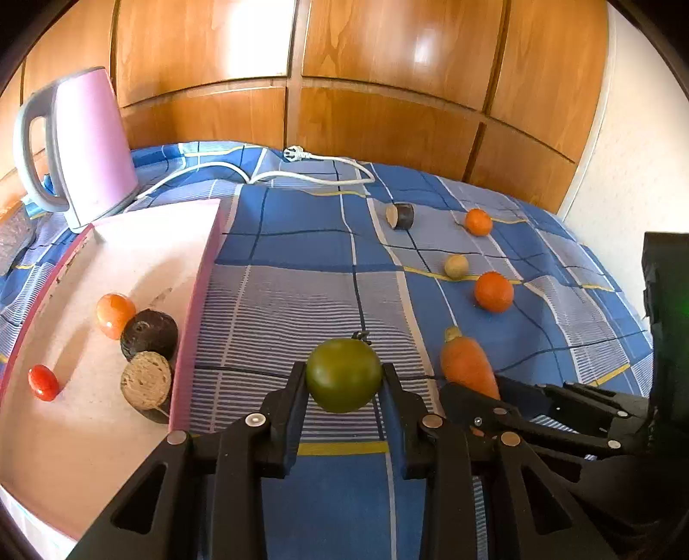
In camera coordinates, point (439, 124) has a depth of 42 cm.
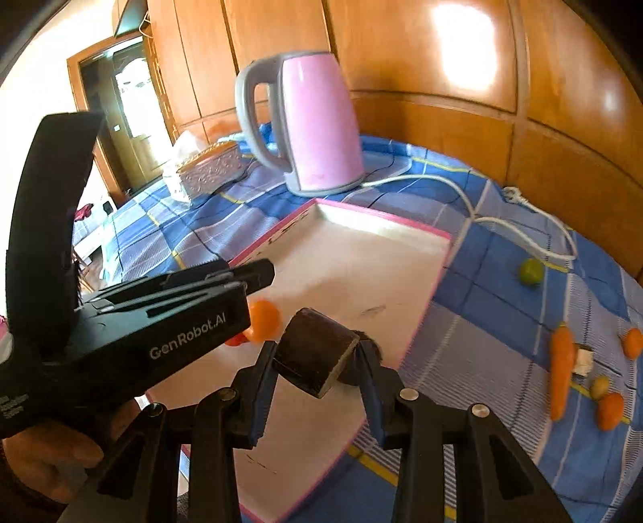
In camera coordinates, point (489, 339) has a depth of 18 cm.
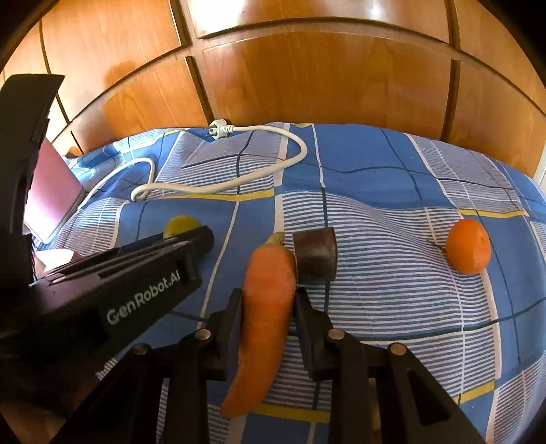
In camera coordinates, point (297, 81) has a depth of 23 cm.
